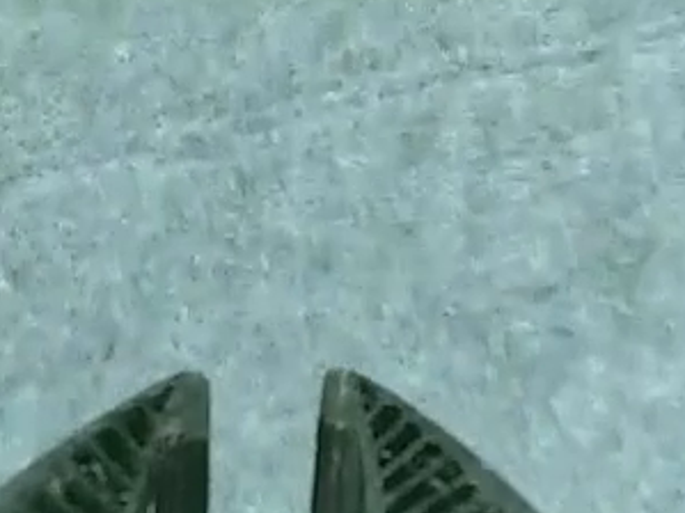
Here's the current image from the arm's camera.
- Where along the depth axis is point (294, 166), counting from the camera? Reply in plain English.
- Its depth is about 9.6 inches.
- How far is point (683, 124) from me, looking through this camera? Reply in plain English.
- Roughly 10.4 inches from the viewpoint.
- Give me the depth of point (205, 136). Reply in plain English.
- I'd say 9.5 inches.
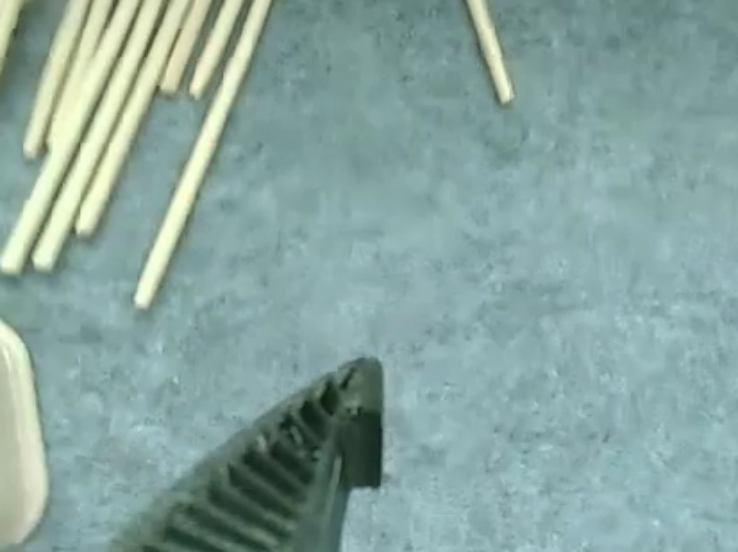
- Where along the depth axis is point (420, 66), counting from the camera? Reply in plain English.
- Its depth is about 11.4 inches.
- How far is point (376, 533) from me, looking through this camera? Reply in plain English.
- Roughly 10.3 inches from the viewpoint.
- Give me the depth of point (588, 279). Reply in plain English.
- I'd say 10.9 inches.
